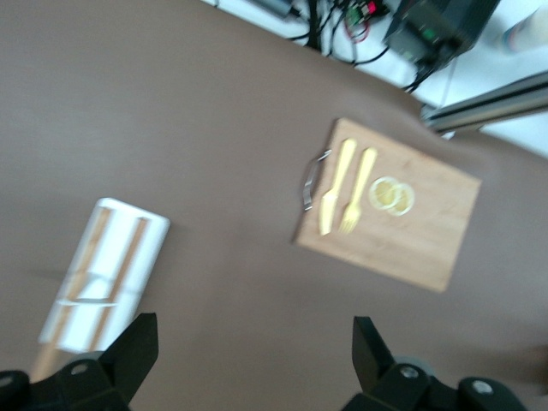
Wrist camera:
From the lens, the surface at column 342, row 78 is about 60.6 centimetres away.
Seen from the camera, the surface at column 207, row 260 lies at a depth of 56.1 centimetres.
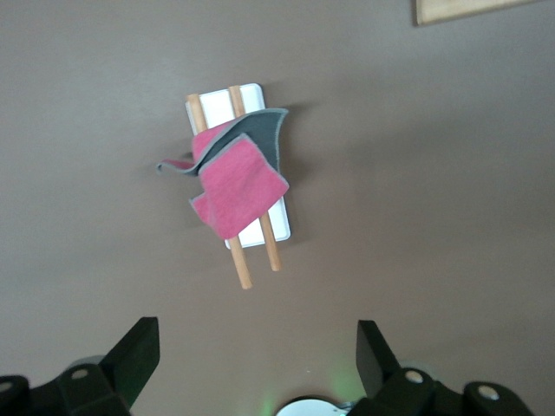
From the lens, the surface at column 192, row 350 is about 62.1 centimetres away.
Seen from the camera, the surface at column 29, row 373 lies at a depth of 62.5 centimetres.
